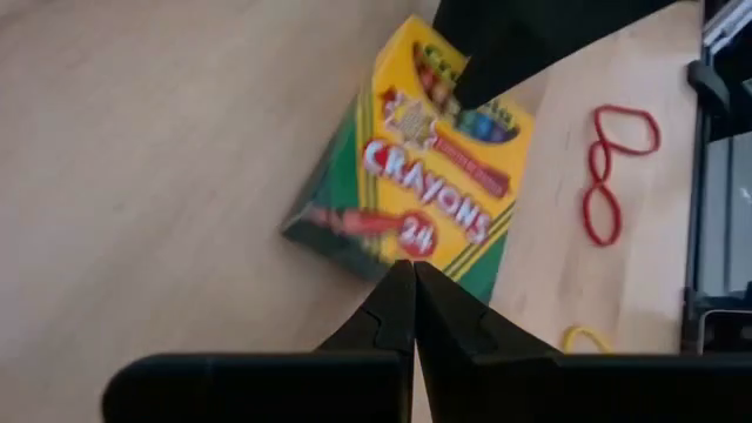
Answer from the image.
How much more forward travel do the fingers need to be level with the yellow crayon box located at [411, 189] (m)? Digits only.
0.024

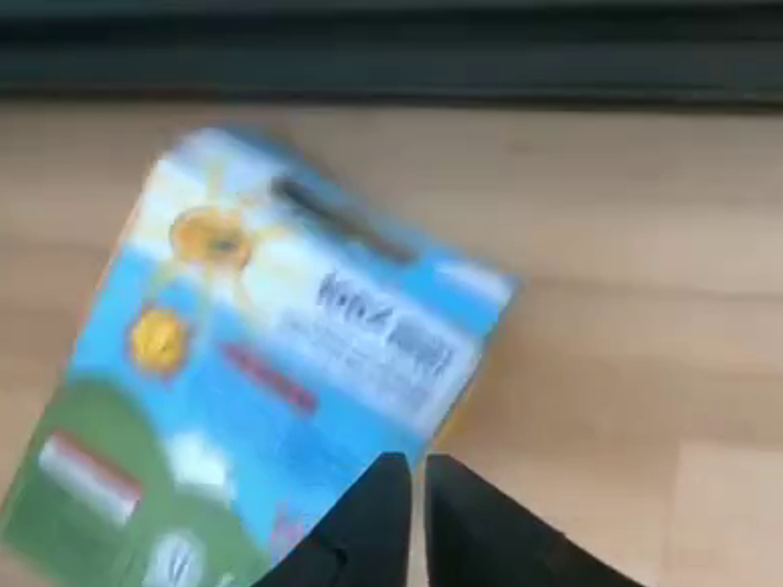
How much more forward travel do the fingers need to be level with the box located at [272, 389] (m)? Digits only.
0.017

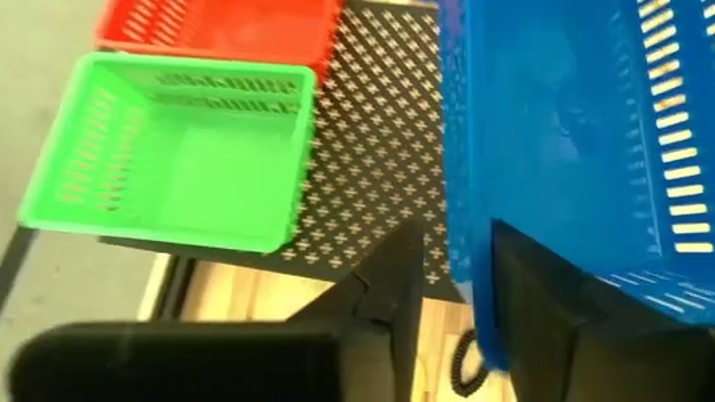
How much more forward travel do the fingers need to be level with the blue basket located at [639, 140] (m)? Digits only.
0.081

